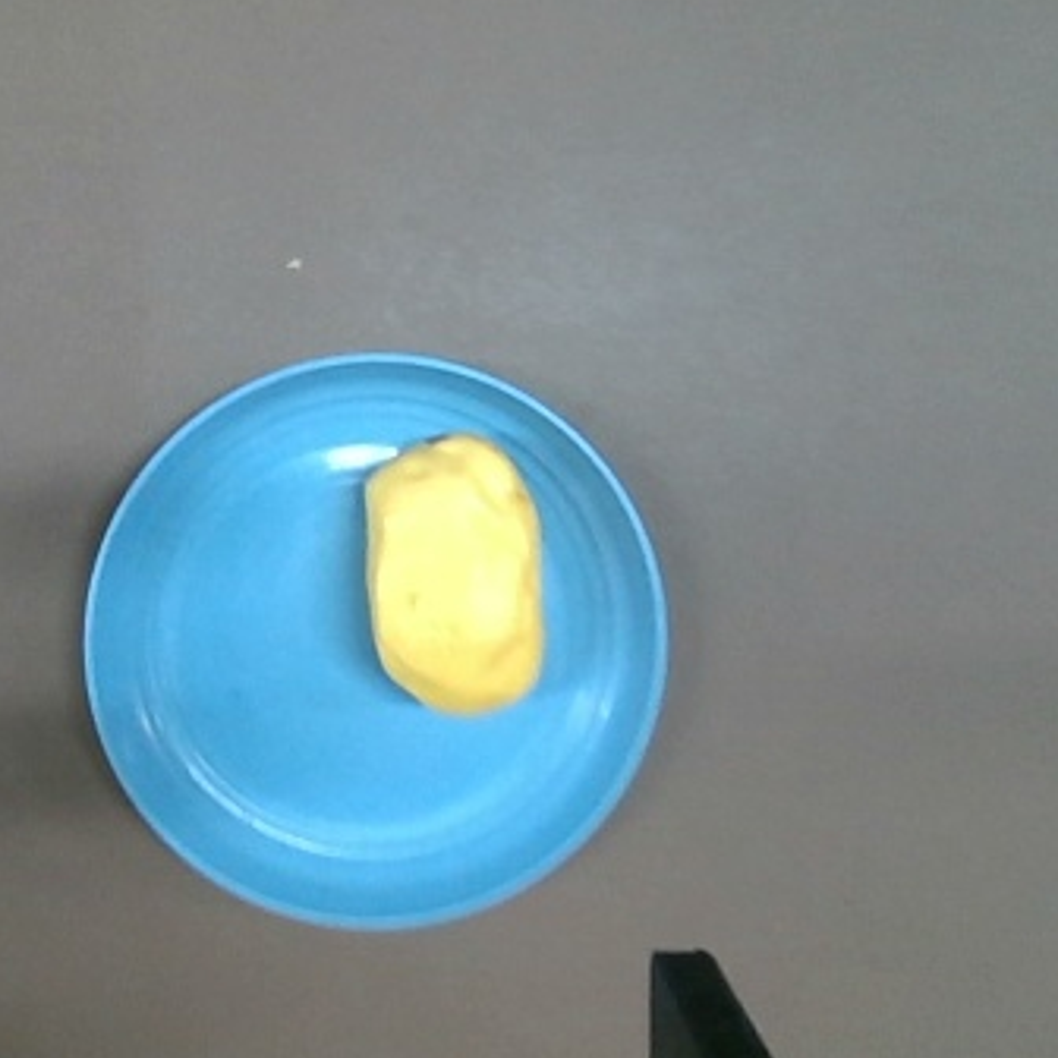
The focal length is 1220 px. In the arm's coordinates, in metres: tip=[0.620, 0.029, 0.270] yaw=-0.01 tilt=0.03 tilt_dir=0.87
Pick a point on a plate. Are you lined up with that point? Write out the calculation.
Plate: pixel (256, 688)
Going straight down, the gripper lands at: (319, 636)
Gap right in the image ≈ -0.023 m
Gap up in the image ≈ -0.018 m
Image right, in the arm's axes = (cos(yaw), sin(yaw)) = (cos(-0.01), sin(-0.01)) = (1.000, -0.010)
Image up, in the arm's axes = (-sin(yaw), cos(yaw)) = (0.010, 1.000)
Move = gap right × image right + gap up × image up = -0.023 × (1.000, -0.010) + (-0.018) × (0.010, 1.000) = (-0.023, -0.018) m
Target = tip + move = (0.620, 0.029) + (-0.023, -0.018) = (0.597, 0.011) m
Distance to move = √((-0.023)² + (-0.018)²) = 0.029 m
Lined up (within 0.02 m)? 0.029 ≥ 0.02, so no
